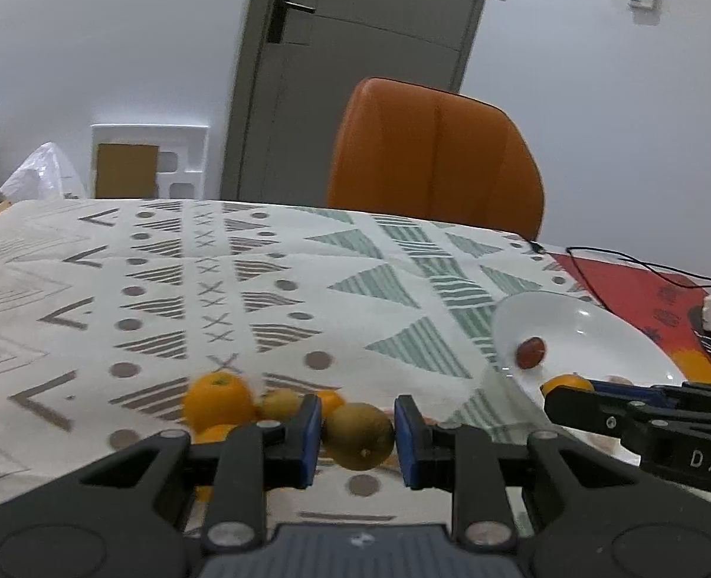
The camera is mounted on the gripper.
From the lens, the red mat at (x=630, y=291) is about 57.4 cm away.
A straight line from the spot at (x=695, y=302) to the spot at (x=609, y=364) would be 46.6 cm long.
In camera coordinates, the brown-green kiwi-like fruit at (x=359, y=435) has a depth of 12.7 cm.
